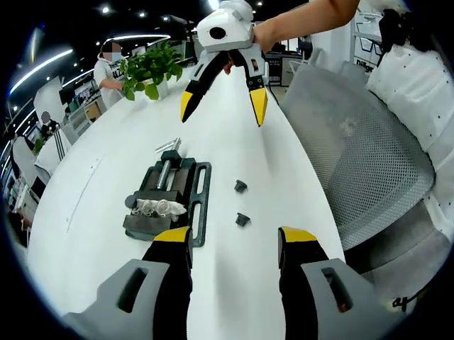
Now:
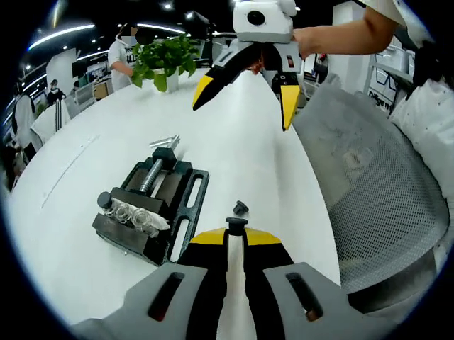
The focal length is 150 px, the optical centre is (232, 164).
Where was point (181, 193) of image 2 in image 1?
[190, 184]
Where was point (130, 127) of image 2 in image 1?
[134, 138]
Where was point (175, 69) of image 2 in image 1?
[163, 77]
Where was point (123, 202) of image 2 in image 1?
[146, 199]
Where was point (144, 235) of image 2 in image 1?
[167, 220]
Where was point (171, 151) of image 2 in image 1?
[175, 152]
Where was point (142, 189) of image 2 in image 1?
[158, 187]
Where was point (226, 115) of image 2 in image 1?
[218, 111]
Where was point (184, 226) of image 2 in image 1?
[198, 208]
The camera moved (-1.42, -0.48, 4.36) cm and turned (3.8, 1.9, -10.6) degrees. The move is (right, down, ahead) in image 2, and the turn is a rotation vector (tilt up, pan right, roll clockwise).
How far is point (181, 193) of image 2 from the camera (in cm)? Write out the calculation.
Same point in image 1: (190, 184)
Lens distortion: small
With the camera's turn undone = (190, 184) rotated by (-3.8, -1.9, 10.6) degrees = (180, 186)
Parallax in y = 186 - 193 = -7 px, too small to triangulate
Depth by eye: about 19.0 cm
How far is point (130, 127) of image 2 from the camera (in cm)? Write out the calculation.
Same point in image 1: (134, 138)
Lens distortion: too large to triangulate
Depth by eye: about 35.6 cm
